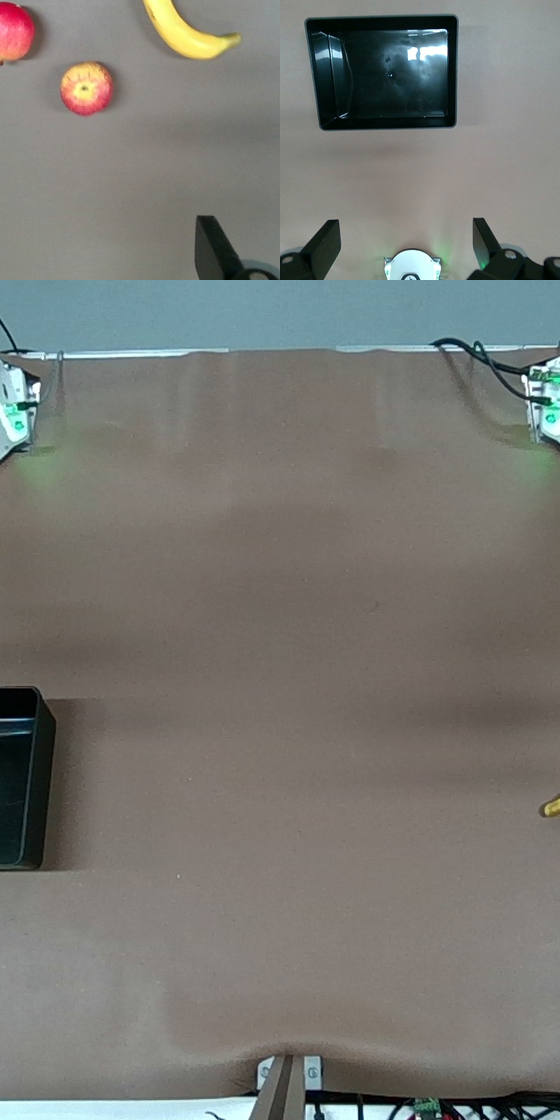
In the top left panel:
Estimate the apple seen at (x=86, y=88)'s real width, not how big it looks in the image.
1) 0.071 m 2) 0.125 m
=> 1) 0.071 m
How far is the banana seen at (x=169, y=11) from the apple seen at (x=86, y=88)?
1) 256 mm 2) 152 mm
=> 2) 152 mm
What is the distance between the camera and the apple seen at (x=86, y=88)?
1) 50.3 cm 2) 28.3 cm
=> 1) 50.3 cm
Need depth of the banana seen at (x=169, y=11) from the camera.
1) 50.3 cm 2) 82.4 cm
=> 1) 50.3 cm
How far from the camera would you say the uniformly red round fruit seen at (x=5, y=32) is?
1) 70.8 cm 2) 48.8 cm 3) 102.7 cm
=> 2) 48.8 cm
